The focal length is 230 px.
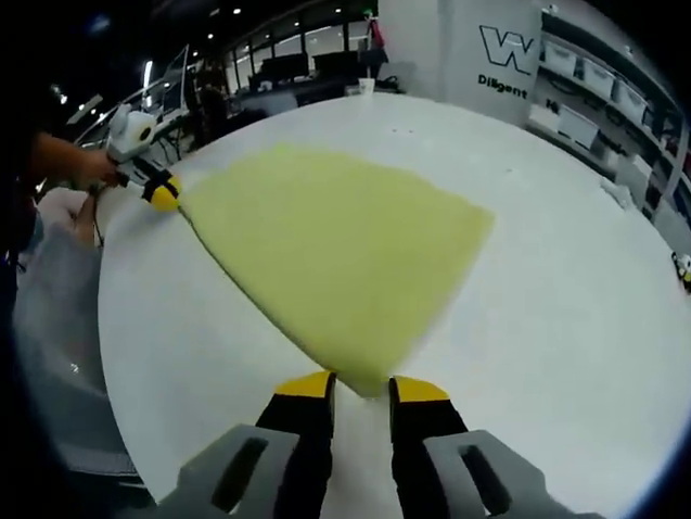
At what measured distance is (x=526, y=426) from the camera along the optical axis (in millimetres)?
80

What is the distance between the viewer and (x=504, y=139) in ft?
1.401

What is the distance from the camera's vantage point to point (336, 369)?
4.93 inches

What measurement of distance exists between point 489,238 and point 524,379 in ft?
0.444

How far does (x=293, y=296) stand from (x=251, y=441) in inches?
4.56

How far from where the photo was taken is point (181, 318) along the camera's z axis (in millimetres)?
155

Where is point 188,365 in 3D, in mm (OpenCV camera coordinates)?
(-119, 76, 128)

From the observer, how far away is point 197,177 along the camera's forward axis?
1.162 ft

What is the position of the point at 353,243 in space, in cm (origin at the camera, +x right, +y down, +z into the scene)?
(0.6, -1.3, 18.9)

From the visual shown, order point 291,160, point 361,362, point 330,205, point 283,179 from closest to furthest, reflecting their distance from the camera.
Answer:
point 361,362, point 330,205, point 283,179, point 291,160

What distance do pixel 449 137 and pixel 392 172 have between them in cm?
23.9

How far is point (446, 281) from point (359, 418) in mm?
113

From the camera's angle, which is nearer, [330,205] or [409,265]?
[409,265]

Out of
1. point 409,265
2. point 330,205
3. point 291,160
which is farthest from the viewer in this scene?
point 291,160

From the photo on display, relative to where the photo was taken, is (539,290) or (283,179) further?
(283,179)

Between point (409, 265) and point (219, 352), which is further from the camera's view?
point (409, 265)

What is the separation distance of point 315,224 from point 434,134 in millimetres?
365

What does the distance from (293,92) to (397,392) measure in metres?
2.295

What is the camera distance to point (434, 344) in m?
0.131

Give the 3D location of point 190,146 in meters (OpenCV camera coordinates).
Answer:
(-2.859, -2.098, 3.113)

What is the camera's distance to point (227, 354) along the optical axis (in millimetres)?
134

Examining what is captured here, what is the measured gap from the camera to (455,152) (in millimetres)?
330

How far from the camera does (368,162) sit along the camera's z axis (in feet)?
0.975
